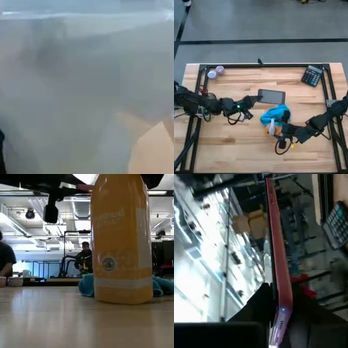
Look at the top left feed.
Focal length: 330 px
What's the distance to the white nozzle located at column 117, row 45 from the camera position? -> 2.5 inches
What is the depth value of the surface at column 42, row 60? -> 2.5 inches
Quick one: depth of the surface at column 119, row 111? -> 2.9 inches
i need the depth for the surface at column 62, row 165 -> 3.1 inches
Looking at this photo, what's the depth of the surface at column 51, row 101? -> 2.7 inches
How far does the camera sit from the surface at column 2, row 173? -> 3.5 inches
